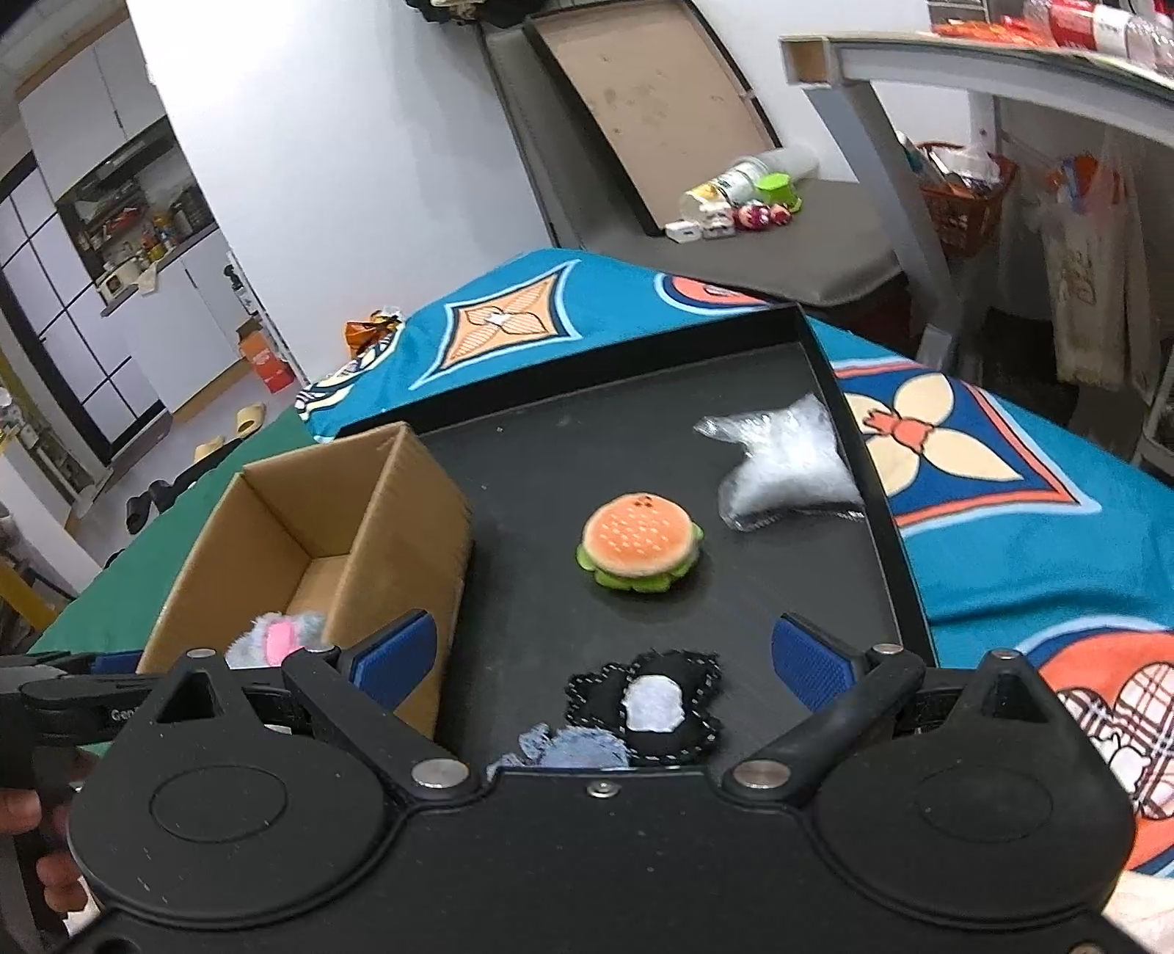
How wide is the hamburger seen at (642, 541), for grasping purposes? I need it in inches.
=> About 2.3 inches
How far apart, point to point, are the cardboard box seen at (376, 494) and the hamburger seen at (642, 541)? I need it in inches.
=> About 5.0 inches
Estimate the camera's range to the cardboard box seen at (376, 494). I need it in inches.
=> About 9.5 inches
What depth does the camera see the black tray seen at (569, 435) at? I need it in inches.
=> About 14.8 inches
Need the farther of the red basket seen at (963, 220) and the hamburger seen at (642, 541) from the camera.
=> The red basket
